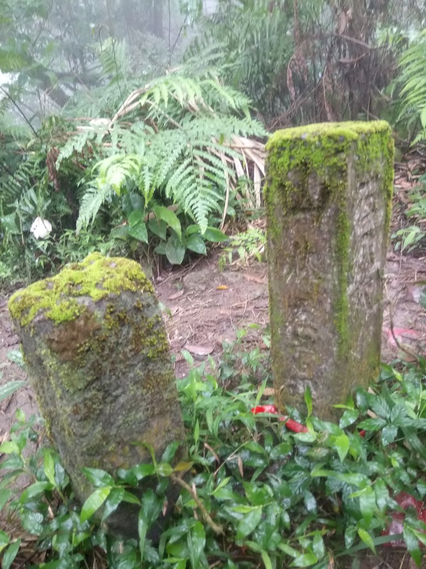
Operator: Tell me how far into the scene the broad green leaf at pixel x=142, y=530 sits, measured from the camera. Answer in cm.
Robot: Estimated at 67.5 centimetres.
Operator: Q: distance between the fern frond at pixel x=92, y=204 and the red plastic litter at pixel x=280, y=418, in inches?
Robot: Somewhere around 33.9 inches.
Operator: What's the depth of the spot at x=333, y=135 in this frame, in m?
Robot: It's about 0.654 metres away.
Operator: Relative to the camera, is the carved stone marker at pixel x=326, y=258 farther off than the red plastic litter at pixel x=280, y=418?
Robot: no
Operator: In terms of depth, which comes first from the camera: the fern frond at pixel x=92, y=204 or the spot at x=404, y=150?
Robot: The fern frond at pixel x=92, y=204 is nearer the lens.
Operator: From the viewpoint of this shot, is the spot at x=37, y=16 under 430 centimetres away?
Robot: yes
